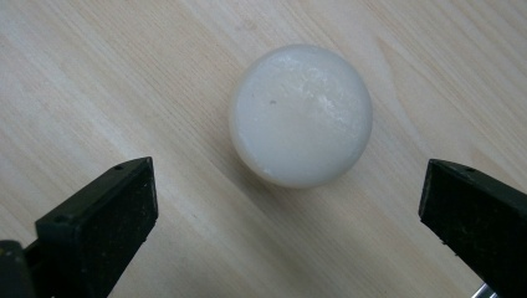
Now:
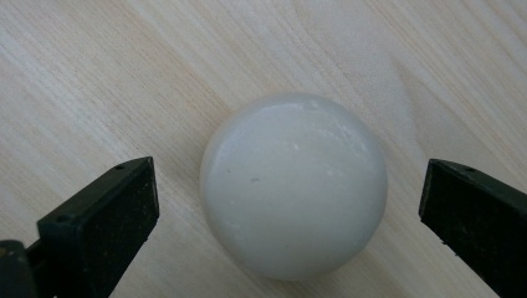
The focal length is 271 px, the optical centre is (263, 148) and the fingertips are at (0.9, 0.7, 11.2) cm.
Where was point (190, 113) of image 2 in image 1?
[216, 74]
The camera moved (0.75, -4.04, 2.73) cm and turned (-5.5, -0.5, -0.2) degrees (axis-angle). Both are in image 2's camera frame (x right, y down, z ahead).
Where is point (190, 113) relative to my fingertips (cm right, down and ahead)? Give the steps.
Match in image 1: (216, 74)
Lens distortion: small
With the camera's turn undone = (216, 74) rotated by (5.5, 0.5, 0.2) degrees = (217, 45)
Shift in y = 45 - 113 = -68 px
Pixels from centre = 45 - 148 = -103 px
Depth = (focal length * move down - pixels from centre * move ahead) / shift = (271 * (-4.04) - (-103) * 2.73) / (-68) = (-1094.84 - (-281.19)) / (-68) = -813.65 / (-68) = 12.0 cm
Right of the camera = (x - centre x) * depth / focal length = (190 - 263) * 12.0 / 271 = -3.2 cm
Down from the camera = (y - centre y) * depth / focal length = (113 - 148) * 12.0 / 271 = -1.5 cm
Offset = (right, down, depth) - fingertips = (-3.2, -1.5, 12.0) - (0.9, 0.7, 11.2) = (-4.1, -2.2, 0.8) cm
Between the fingers? no
